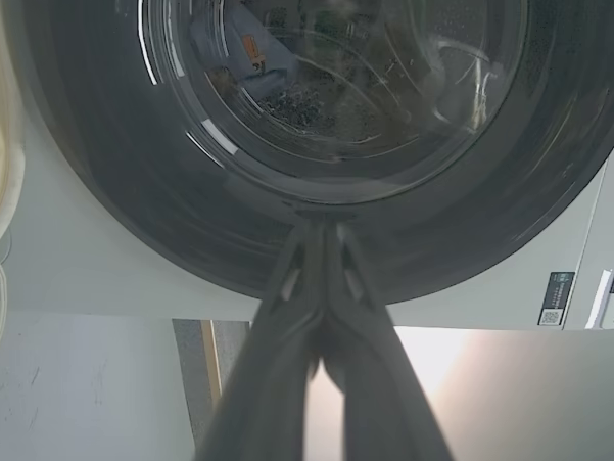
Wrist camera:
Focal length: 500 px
I need to know which is nearer the camera, the spot at x=59, y=423 or the spot at x=452, y=189.
=> It's the spot at x=452, y=189.
For this image, is the spot at x=388, y=250 less than 20 centimeters away from the camera?
=> no
Which is closer to the camera if you compare the spot at x=183, y=168 and the spot at x=558, y=66?
=> The spot at x=558, y=66 is nearer.
